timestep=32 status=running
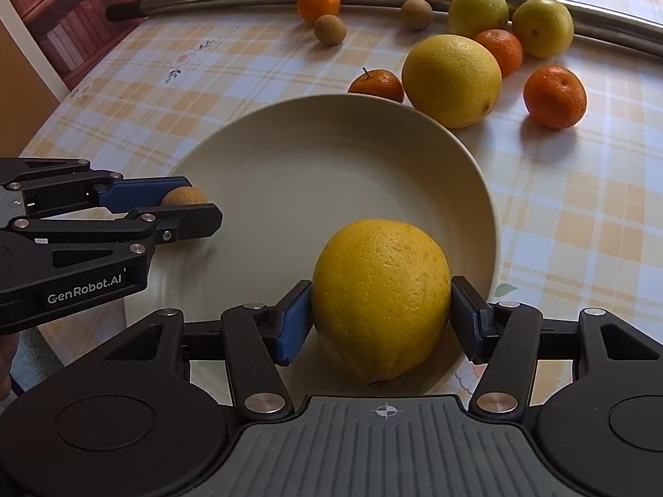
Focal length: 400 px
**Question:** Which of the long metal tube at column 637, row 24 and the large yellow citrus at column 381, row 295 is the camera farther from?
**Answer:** That's the long metal tube.

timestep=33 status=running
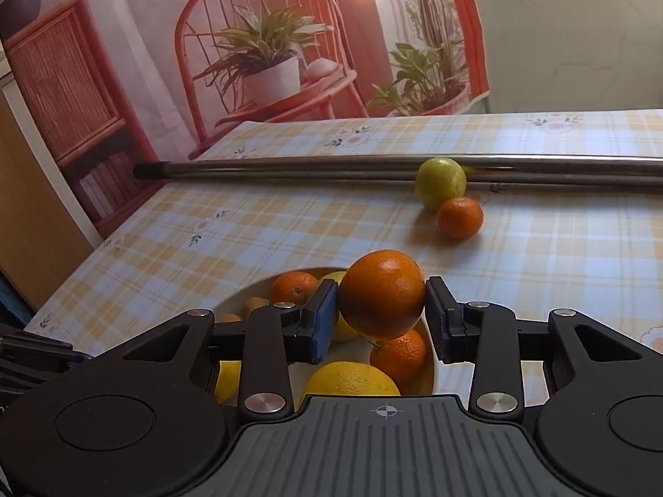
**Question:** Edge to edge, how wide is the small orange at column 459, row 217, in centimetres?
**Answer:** Best guess: 3.9 centimetres.

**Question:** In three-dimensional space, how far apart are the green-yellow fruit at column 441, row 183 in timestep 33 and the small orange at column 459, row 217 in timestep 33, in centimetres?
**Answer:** It comes to 4.1 centimetres.

